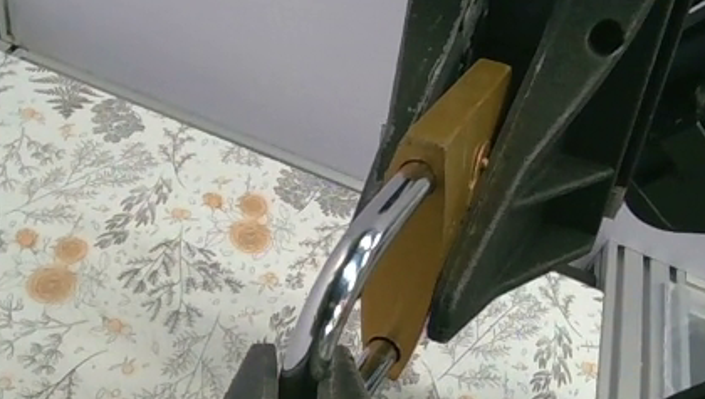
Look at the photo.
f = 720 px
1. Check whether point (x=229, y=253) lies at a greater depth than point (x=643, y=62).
Yes
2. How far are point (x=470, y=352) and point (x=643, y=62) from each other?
48.5 centimeters
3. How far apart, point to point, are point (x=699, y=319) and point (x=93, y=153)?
63.3 centimeters
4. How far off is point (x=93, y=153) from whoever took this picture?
69.6 centimeters
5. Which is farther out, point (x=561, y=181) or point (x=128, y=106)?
Point (x=128, y=106)
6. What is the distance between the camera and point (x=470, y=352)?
64.2 centimeters
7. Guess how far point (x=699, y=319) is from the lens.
74.8 centimeters
